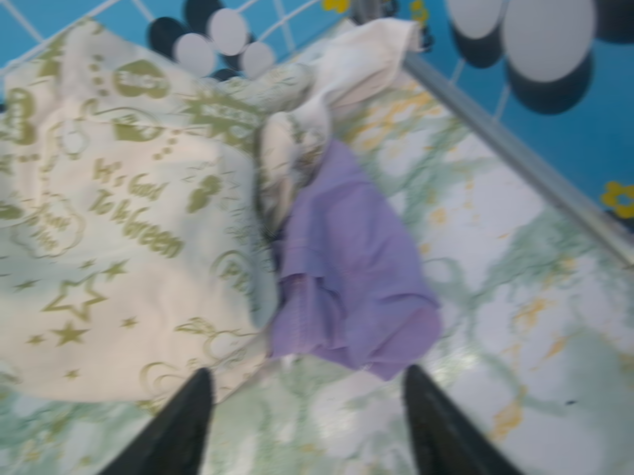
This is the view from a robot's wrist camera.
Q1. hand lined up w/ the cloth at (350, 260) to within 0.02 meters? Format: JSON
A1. {"value": false}

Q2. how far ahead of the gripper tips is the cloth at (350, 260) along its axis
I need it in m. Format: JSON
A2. {"value_m": 0.116}

